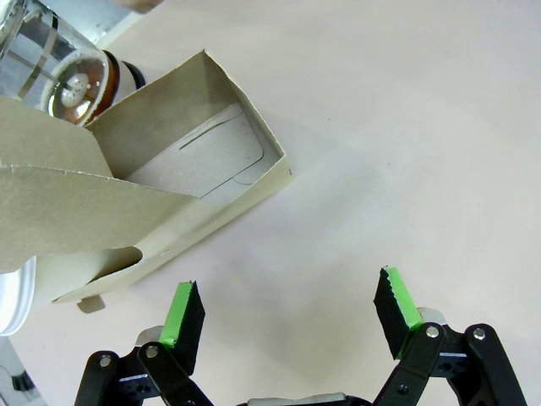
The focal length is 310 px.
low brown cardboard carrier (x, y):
x=194, y=160
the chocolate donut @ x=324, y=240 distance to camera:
no chocolate donut in view
